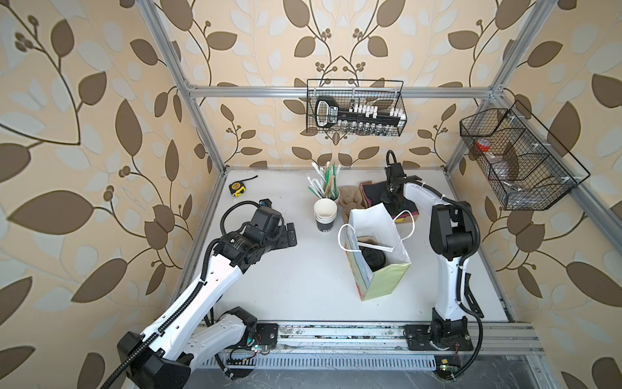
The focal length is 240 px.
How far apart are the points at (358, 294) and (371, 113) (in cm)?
63.8
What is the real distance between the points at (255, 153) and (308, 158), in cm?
26.9
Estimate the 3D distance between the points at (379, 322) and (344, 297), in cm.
13.7
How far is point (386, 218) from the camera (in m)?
0.764
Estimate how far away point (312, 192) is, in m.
0.912
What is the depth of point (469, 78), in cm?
90.4
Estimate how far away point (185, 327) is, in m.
0.408
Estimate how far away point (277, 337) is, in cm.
75.0
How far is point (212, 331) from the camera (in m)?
0.559
